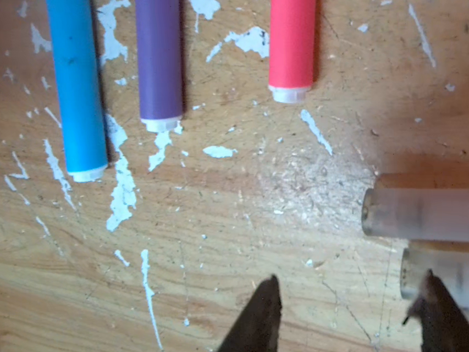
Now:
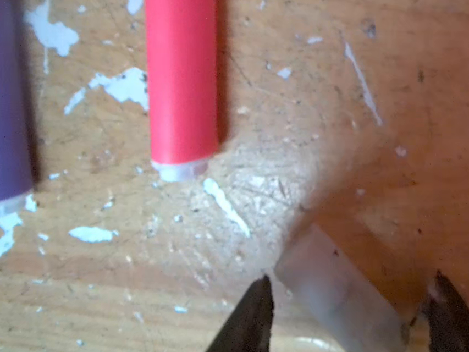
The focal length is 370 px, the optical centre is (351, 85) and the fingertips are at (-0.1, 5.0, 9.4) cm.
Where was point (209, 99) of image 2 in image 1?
[310, 44]
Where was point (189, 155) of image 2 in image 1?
[295, 83]
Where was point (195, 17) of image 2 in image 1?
out of view
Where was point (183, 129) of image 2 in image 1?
[292, 63]
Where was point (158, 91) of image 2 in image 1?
[276, 35]
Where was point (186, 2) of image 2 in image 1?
out of view
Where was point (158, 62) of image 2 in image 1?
[277, 16]
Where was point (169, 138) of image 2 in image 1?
[283, 69]
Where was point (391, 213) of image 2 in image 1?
[441, 137]
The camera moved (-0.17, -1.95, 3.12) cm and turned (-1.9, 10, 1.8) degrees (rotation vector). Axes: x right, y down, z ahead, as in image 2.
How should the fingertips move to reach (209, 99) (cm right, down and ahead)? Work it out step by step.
Same point in image 1: (310, 44)
Lens distortion: small
Without the rotation = (310, 44) rotated by (1.9, -10, -1.8) degrees = (241, 32)
Disparity in y = 32 - 99 = -67 px
Pixels from centre = 32 - 85 = -53 px
Depth = (focal length · move down - pixels from centre · move ahead) / disparity = (370 · (-1.95) - (-53) · 3.12) / (-67) = (-721.5 - (-165.36)) / (-67) = -556.14 / (-67) = 8.3 cm
Right of the camera = (x - centre x) · depth / focal length = (209 - 351) · 8.3 / 370 = -3.2 cm
Down from the camera = (y - centre y) · depth / focal length = (99 - 85) · 8.3 / 370 = 0.3 cm
From the fingertips = (right, down, depth) - fingertips = (-3.2, 0.3, 8.3) - (-0.1, 5.0, 9.4) = (-3.1, -4.7, -1.1) cm
Is that point where the fingertips would close? no
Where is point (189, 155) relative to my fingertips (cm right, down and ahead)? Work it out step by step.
Same point in image 1: (295, 83)
Lens distortion: small
Without the rotation = (295, 83) rotated by (1.9, -10, -1.8) degrees = (226, 73)
Disparity in y = 73 - 155 = -82 px
Pixels from centre = 73 - 85 = -12 px
Depth = (focal length · move down - pixels from centre · move ahead) / disparity = (370 · (-1.95) - (-12) · 3.12) / (-82) = (-721.5 - (-37.44)) / (-82) = -684.06 / (-82) = 8.3 cm
Right of the camera = (x - centre x) · depth / focal length = (189 - 351) · 8.3 / 370 = -3.6 cm
Down from the camera = (y - centre y) · depth / focal length = (155 - 85) · 8.3 / 370 = 1.6 cm
From the fingertips = (right, down, depth) - fingertips = (-3.6, 1.6, 8.3) - (-0.1, 5.0, 9.4) = (-3.5, -3.4, -1.1) cm
Is that point where the fingertips would close? no
